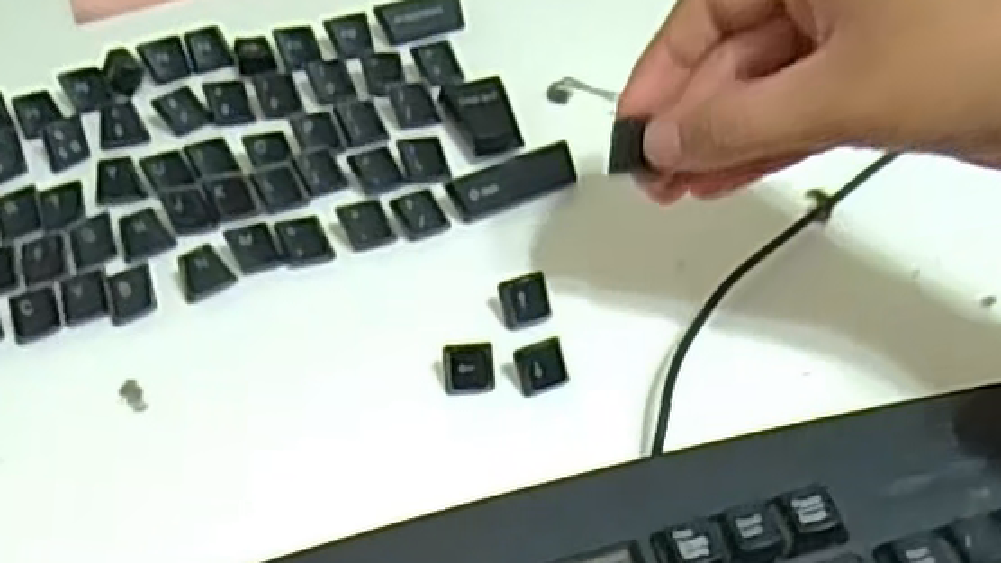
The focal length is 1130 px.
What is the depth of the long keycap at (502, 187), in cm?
44.2
